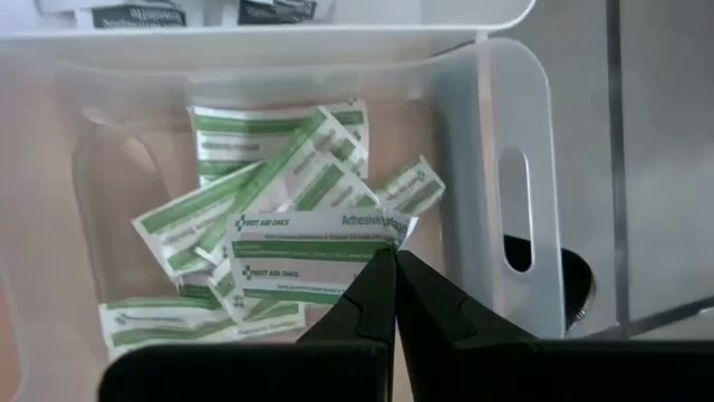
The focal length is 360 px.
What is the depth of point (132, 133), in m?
0.16
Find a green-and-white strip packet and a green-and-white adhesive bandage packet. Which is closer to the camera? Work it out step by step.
Green-and-white strip packet: pixel (241, 135), depth ~ 17.0 cm
Green-and-white adhesive bandage packet: pixel (413, 191), depth ~ 20.0 cm
Compare the depths: 17.0 < 20.0
Closer: green-and-white strip packet
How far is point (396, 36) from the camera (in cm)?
12.2
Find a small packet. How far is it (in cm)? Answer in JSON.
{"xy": [145, 322], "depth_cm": 16.1}
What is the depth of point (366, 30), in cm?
11.2
